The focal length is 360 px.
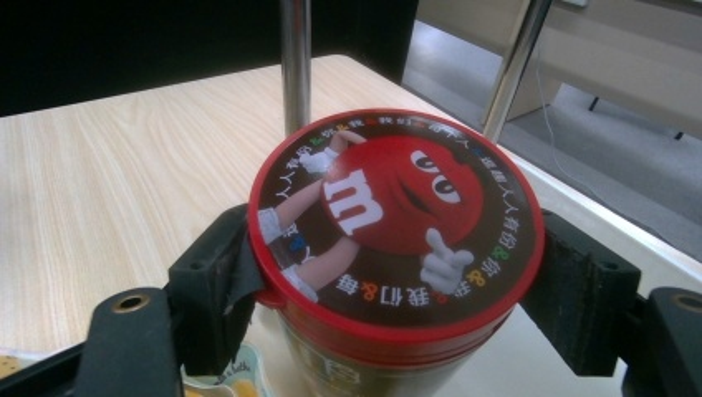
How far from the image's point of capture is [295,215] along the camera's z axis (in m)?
0.079

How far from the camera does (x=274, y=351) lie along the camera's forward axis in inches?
8.89

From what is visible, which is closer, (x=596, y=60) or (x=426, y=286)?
(x=426, y=286)

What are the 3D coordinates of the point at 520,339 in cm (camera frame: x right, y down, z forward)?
(10.9, 9.1, 22.8)

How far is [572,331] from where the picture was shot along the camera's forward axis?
7.4 cm

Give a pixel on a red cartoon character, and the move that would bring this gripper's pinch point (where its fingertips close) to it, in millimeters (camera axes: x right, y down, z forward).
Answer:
(398, 205), offset (2, -5, -32)

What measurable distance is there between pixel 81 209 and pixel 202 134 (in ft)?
0.476

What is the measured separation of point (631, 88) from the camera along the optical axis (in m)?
1.269

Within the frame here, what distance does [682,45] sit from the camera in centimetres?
112.6

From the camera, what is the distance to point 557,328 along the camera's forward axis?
7.9 centimetres

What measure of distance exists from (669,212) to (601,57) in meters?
0.652

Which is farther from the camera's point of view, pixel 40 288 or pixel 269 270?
pixel 40 288

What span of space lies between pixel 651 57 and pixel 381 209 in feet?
5.137

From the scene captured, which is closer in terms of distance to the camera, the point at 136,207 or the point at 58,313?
the point at 58,313

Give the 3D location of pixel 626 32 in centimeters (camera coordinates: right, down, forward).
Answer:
(93.4, -56.2, 120.8)

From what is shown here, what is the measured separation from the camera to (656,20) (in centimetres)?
114.2

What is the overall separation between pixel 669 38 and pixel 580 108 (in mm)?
844

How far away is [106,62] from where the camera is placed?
0.722 metres
